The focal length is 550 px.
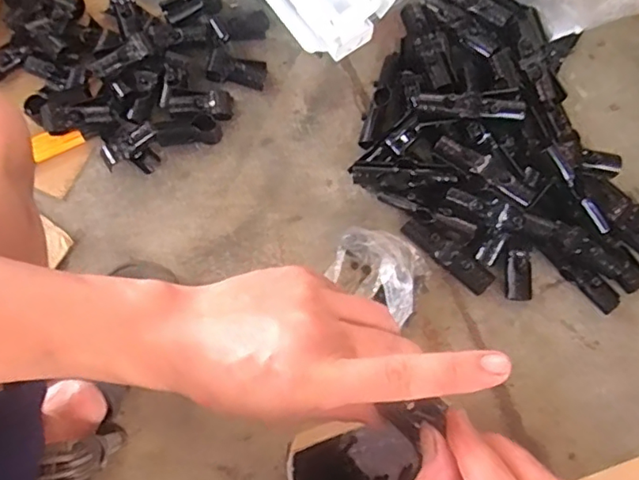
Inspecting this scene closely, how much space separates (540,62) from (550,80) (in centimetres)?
3.0

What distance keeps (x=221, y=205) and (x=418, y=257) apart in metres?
0.267

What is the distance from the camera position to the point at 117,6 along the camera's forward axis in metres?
0.753

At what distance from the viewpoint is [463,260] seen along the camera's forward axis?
0.690 m

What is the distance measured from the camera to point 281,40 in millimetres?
778

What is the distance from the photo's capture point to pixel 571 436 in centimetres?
67.8

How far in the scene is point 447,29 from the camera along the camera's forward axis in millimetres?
769

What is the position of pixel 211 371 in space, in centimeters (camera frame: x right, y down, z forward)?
(-5.6, 6.8, 28.5)

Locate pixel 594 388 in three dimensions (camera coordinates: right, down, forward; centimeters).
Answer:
(34.7, 18.7, 69.4)

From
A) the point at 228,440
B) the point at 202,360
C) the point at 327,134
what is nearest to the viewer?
the point at 202,360

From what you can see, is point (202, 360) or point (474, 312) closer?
point (202, 360)

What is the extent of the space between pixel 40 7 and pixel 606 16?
75.7 centimetres

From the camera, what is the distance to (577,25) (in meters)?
0.750

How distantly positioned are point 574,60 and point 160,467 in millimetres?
781

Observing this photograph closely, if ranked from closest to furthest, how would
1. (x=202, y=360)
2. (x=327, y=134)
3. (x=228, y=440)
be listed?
1. (x=202, y=360)
2. (x=228, y=440)
3. (x=327, y=134)

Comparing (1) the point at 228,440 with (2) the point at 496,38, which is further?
(2) the point at 496,38

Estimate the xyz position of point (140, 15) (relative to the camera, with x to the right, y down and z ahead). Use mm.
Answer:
(-248, -310, 759)

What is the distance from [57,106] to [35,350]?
1.683 ft

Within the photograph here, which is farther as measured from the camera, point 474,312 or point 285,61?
point 285,61

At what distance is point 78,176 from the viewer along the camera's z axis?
28.36 inches

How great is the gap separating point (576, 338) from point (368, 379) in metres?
0.544

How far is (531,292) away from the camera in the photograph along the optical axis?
0.707 m

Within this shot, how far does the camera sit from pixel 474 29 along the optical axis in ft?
2.531
